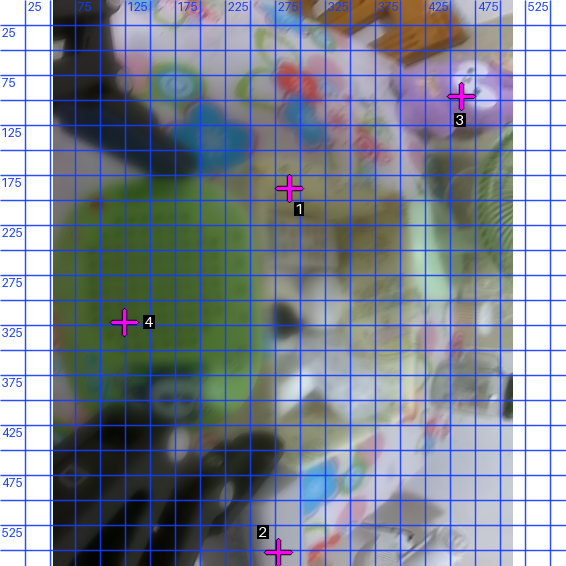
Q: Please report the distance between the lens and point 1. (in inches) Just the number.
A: 8.6
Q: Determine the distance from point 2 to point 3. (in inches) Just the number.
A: 21.5
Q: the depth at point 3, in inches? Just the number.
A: 15.1
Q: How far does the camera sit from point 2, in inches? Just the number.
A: 3.1
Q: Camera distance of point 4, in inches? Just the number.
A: 4.0
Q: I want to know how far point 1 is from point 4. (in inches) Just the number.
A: 6.0
